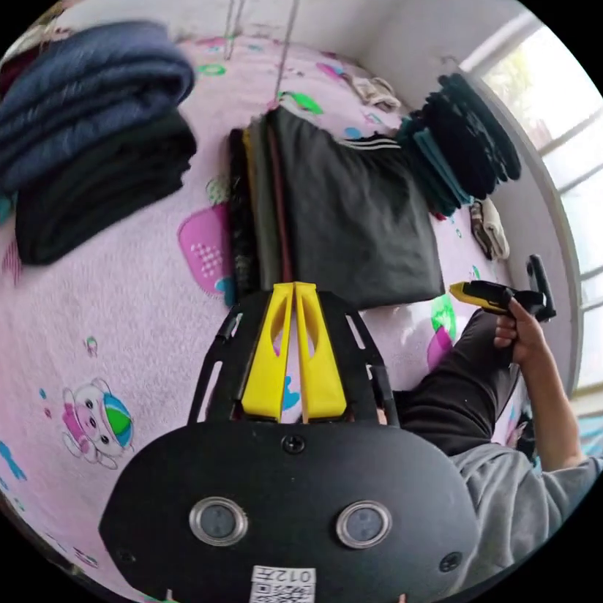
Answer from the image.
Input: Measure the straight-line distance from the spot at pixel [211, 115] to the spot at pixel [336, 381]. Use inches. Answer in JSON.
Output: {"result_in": 21}
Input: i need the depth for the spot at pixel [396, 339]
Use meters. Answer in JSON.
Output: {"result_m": 0.40}
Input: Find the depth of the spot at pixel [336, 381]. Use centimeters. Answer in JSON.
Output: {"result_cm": 7}
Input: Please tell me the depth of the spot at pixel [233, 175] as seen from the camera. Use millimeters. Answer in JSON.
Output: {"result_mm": 286}
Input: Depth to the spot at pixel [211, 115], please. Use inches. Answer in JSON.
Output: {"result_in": 12}
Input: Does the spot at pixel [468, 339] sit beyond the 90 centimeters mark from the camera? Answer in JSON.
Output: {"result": false}
